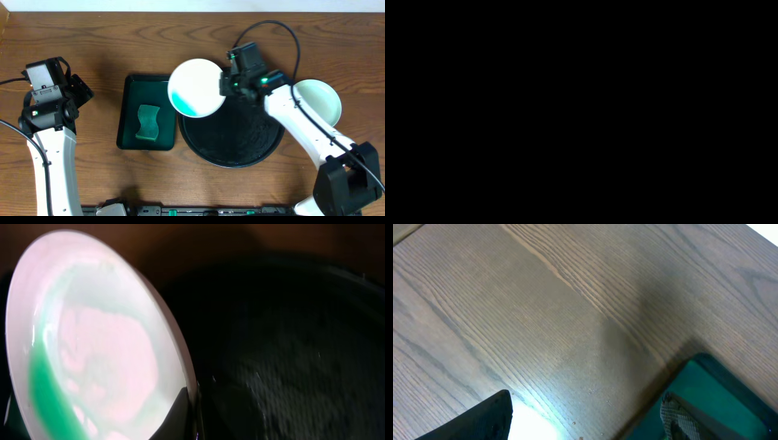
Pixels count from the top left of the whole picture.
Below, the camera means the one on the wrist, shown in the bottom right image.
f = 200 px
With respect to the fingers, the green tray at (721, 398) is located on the right.
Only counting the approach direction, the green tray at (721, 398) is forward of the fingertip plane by 6.4 inches.
